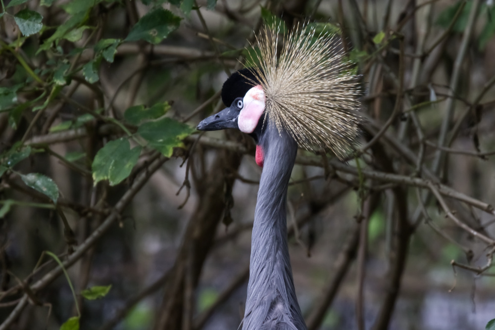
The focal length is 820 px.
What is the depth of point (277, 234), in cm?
97.0
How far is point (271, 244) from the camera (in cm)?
96.4
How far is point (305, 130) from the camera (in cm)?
99.0
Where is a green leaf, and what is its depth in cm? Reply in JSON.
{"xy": [154, 26], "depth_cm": 101.6}
